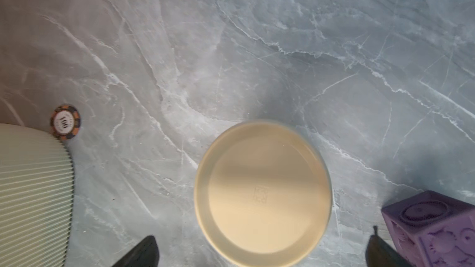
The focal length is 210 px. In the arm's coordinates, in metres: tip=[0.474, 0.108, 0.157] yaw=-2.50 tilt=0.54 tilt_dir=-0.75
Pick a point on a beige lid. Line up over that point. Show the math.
Beige lid: at (262, 195)
Going straight down, the gripper lands at: (268, 225)
Gap right in the image ≈ -0.003 m
Gap up in the image ≈ 0.016 m
Image right, in the arm's axes = (cos(yaw), sin(yaw)) = (cos(-2.50), sin(-2.50)) = (-0.801, -0.598)
Image up, in the arm's axes = (-sin(yaw), cos(yaw)) = (0.598, -0.801)
Move = gap right * image right + gap up * image up = -0.003 * (-0.801, -0.598) + 0.016 * (0.598, -0.801) = (0.012, -0.011) m
New position = tip + move = (0.474, 0.108) + (0.012, -0.011) = (0.486, 0.097) m
Length of the move = sqrt(0.012^2 + (-0.011)^2) = 0.016 m
Lined up already (within 0.02 m)? 0.016 < 0.02, so yes
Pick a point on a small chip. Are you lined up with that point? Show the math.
Small chip: at (65, 122)
Going straight down, the gripper lands at: (268, 225)
Gap right in the image ≈ -0.263 m
Gap up in the image ≈ 0.067 m
Image right, in the arm's axes = (cos(yaw), sin(yaw)) = (cos(-2.50), sin(-2.50)) = (-0.801, -0.598)
Image up, in the arm's axes = (-sin(yaw), cos(yaw)) = (0.598, -0.801)
Move = gap right * image right + gap up * image up = -0.263 * (-0.801, -0.598) + 0.067 * (0.598, -0.801) = (0.251, 0.104) m
New position = tip + move = (0.474, 0.108) + (0.251, 0.104) = (0.725, 0.212) m
Length of the move = sqrt(0.251^2 + 0.104^2) = 0.272 m
Lined up (within 0.02 m)? 0.272 >= 0.02, so no
